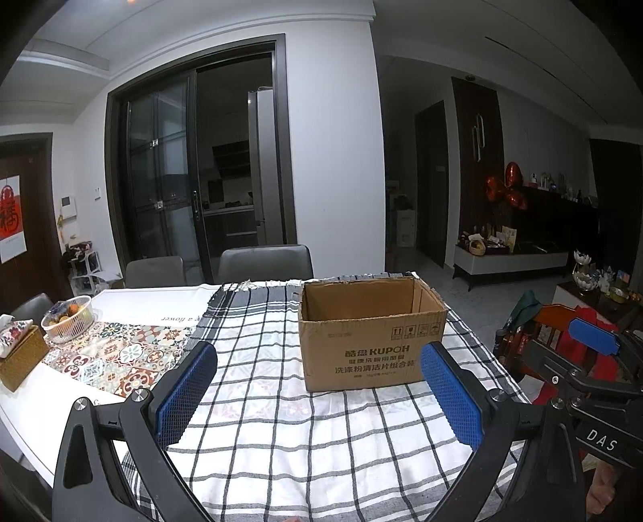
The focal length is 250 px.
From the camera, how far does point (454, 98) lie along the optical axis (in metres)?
1.840

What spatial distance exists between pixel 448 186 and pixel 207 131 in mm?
3504

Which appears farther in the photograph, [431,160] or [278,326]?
[431,160]

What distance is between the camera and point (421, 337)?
35.2cm

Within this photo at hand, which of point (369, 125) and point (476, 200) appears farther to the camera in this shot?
point (476, 200)

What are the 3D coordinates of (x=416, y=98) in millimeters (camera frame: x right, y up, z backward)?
(1400, 2492, -2682)

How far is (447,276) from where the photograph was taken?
2.569 metres

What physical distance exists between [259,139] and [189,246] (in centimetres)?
96.0

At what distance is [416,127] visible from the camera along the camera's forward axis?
295.8 centimetres

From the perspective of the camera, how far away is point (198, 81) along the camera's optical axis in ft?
4.188

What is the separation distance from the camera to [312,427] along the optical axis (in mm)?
327

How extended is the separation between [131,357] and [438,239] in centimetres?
322.6

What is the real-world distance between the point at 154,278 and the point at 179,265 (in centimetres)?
14.6

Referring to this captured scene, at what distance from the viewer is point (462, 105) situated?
1830 mm

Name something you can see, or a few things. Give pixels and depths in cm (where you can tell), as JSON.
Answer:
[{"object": "checked tablecloth", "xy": [281, 422], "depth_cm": 33.8}, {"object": "tissue box", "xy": [18, 349]}, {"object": "patterned runner", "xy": [117, 357], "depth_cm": 45.6}, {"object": "open brown cardboard box", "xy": [372, 341], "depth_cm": 35.4}]

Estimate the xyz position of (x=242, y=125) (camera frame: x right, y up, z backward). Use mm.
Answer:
(-1136, 2224, -3106)

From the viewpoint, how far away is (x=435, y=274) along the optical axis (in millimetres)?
2647

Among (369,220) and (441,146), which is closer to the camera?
(369,220)
